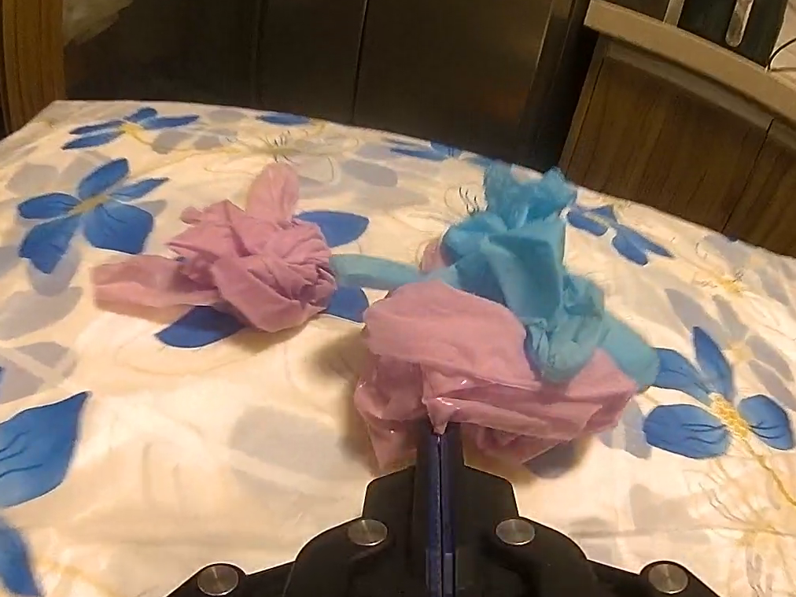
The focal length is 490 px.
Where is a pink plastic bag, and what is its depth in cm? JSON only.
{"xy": [482, 371], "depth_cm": 12.4}
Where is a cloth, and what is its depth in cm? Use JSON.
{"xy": [143, 433], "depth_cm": 12.6}
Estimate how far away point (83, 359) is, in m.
0.138
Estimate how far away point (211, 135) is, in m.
0.300
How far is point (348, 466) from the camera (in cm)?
13.7
